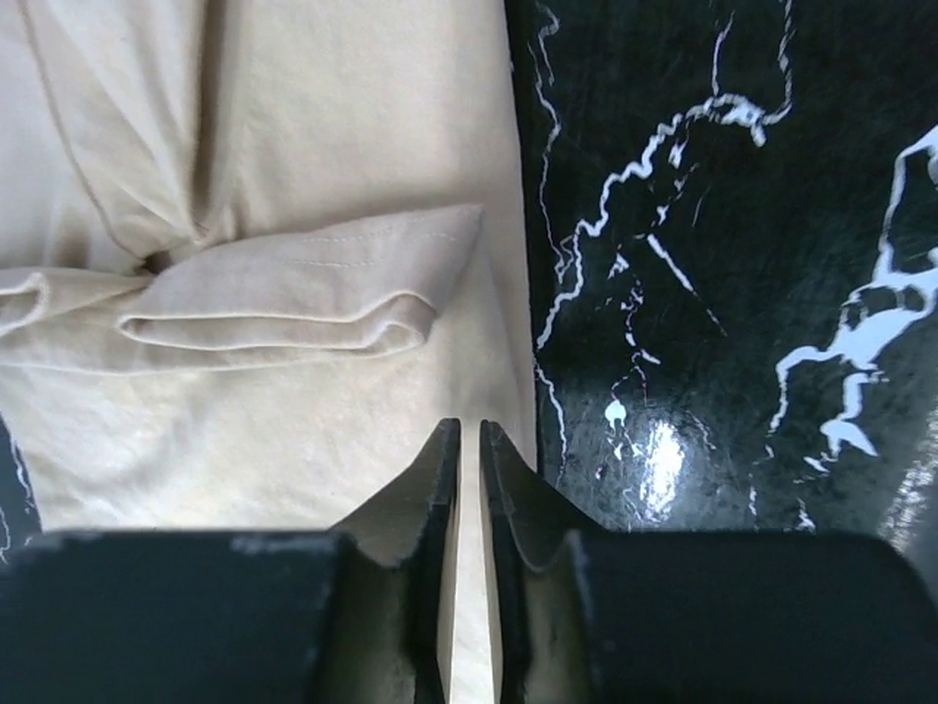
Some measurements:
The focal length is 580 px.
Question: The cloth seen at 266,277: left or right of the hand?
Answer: left

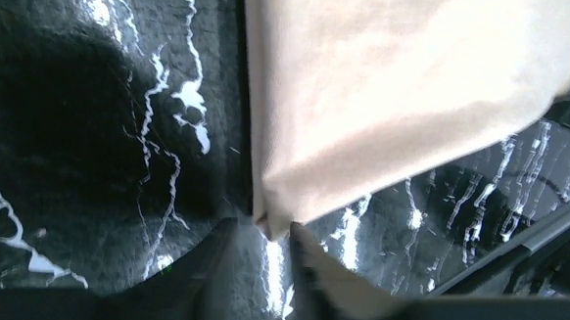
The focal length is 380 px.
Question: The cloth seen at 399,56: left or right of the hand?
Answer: right

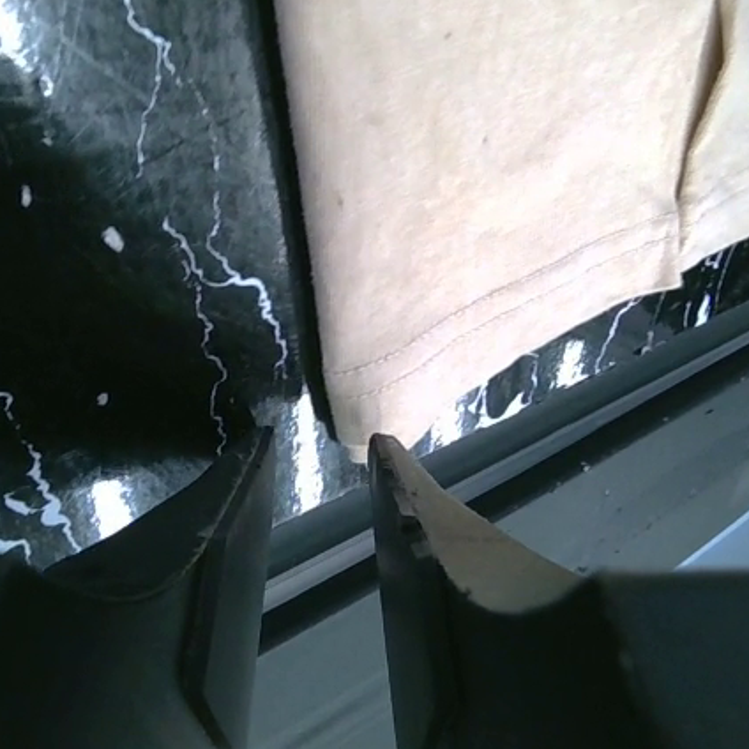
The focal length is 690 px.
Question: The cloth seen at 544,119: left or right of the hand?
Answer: right

